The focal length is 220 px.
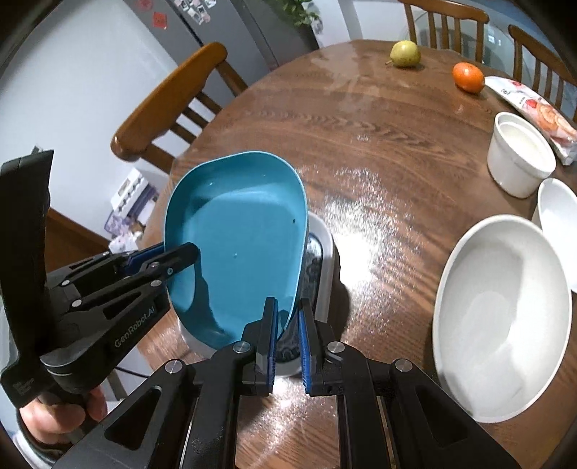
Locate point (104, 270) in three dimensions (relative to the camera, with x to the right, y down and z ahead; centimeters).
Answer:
(-13.5, 1.7, 12.2)

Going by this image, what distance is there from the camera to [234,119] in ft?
1.196

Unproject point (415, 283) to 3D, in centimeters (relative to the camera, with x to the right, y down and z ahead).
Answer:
(10.9, 3.0, 16.3)

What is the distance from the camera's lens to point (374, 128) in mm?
240

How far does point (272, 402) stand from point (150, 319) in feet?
0.446

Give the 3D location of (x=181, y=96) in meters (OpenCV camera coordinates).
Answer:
(-0.253, -0.365, 0.401)

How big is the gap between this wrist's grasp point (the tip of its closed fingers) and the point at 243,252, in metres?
0.048

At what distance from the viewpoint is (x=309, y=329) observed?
0.090 metres

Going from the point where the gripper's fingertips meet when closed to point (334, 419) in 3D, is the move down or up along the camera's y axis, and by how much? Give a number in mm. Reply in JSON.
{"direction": "down", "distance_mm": 107}

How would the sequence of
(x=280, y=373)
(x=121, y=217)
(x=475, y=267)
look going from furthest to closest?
(x=121, y=217)
(x=280, y=373)
(x=475, y=267)

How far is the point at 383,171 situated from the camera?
0.698 ft

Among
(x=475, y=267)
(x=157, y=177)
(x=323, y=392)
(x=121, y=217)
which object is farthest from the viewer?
(x=157, y=177)

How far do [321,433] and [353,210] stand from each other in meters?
0.211

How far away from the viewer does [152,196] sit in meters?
1.361

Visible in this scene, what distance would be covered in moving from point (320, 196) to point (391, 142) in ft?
0.377

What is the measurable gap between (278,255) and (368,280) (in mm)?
90

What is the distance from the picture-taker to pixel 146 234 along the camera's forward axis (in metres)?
0.327

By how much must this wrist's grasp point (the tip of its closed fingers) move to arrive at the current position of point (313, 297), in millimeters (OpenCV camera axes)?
(21, 5, 51)

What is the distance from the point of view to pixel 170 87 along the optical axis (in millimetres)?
371

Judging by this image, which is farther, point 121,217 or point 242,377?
point 121,217

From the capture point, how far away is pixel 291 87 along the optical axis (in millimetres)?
348

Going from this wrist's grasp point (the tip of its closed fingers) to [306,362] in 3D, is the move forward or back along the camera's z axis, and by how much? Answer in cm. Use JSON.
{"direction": "back", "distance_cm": 5.6}

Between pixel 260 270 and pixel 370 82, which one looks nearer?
pixel 260 270

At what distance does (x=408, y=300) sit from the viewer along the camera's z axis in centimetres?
16.1

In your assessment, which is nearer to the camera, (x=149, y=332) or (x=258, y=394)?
(x=258, y=394)

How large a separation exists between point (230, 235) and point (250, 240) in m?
0.017

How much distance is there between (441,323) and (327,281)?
0.093 m
